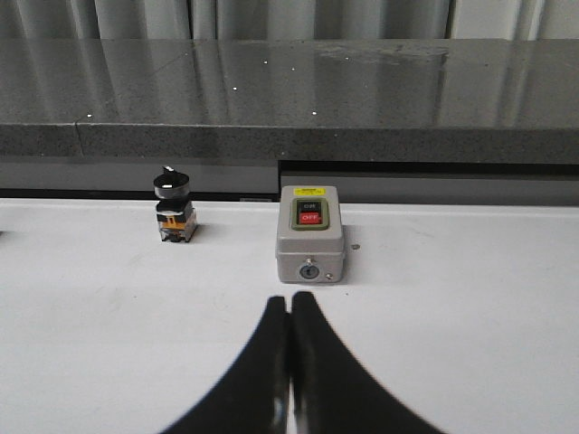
For my lab report, what is the width of the grey switch box?
5.6 centimeters.
From this vantage point, how far off is the grey switch box?
37.7 centimeters.
